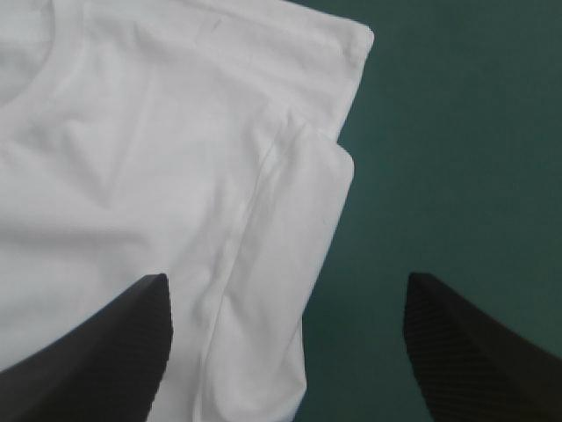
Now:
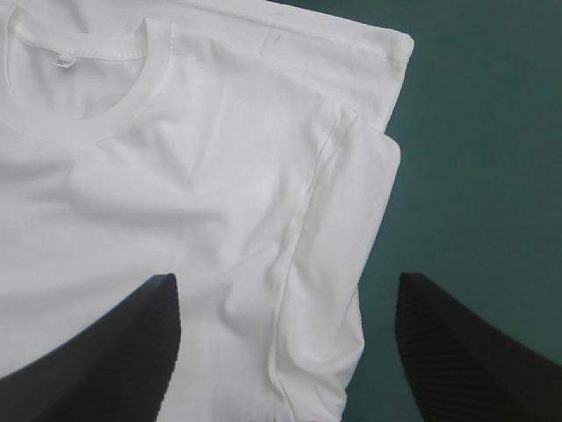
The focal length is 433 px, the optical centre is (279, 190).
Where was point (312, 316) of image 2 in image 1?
[246, 358]
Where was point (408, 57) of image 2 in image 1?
[367, 53]
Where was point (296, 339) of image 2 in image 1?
[227, 386]
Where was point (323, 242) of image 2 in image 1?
[262, 270]
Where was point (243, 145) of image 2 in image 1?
[172, 152]
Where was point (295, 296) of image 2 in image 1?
[227, 335]
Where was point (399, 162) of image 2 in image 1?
[352, 177]
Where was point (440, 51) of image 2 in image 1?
[401, 47]
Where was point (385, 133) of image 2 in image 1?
[338, 141]
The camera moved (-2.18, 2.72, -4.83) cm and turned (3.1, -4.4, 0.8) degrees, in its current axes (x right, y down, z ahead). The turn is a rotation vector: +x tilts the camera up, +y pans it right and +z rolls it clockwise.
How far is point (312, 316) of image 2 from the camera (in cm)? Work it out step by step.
In image 1: (246, 358)
Lens distortion: small
With the camera's turn undone = (246, 358) rotated by (-3.1, 4.4, -0.8) degrees = (282, 385)
Shift in y = 385 - 316 = 69 px
Pixels from centre = 385 - 190 = 195 px
Depth = (focal length · move down - pixels from centre · move ahead) / shift = (433 · 2.72 - 195 · (-4.83)) / 69 = (1177.76 - (-941.85)) / 69 = 2119.61 / 69 = 30.7 cm
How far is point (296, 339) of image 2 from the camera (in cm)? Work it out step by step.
In image 1: (227, 386)
Lens distortion: small
With the camera's turn undone = (227, 386) rotated by (-3.1, 4.4, -0.8) degrees = (263, 414)
Shift in y = 414 - 339 = 75 px
Pixels from centre = 414 - 190 = 224 px
Depth = (focal length · move down - pixels from centre · move ahead) / shift = (433 · 2.72 - 224 · (-4.83)) / 75 = (1177.76 - (-1081.92)) / 75 = 2259.68 / 75 = 30.1 cm
